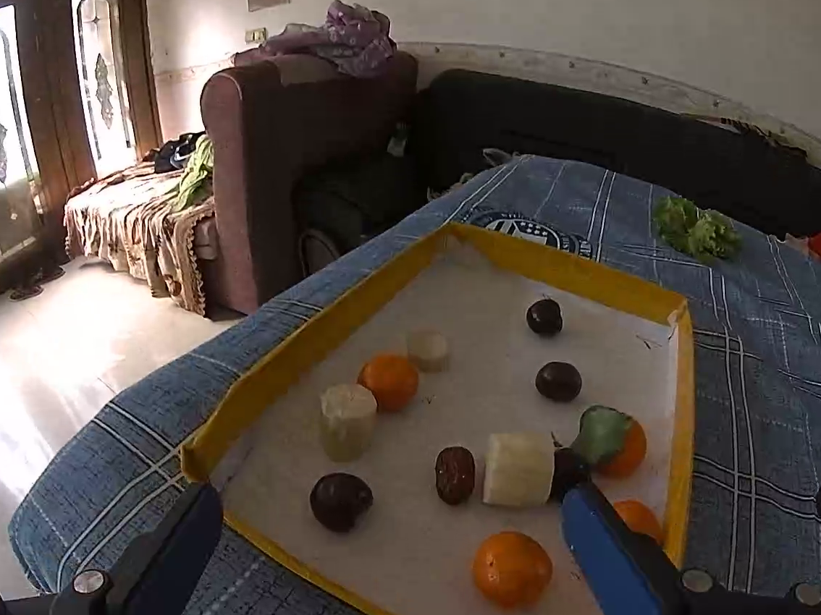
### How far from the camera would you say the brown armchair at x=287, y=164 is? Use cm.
roughly 127.0 cm

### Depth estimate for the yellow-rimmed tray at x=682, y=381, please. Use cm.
roughly 24.9 cm

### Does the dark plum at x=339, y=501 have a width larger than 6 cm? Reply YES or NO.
NO

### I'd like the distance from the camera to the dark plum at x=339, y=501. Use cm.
roughly 19.1 cm

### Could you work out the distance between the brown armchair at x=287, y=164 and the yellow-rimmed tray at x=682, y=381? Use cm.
roughly 130.6 cm

